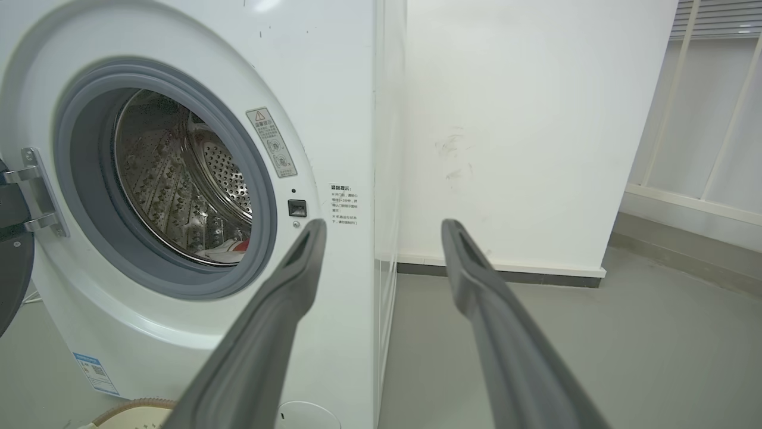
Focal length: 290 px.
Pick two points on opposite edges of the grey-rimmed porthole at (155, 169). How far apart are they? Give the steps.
Physical size ≈ 33.5 cm
Endpoints: (87, 72), (240, 288)
Apparent size = √((240 - 87)² + (288 - 72)²) = 265 px
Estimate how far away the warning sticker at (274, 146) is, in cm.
32.5
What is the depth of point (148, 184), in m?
0.648
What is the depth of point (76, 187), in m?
0.416
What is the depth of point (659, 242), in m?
1.157
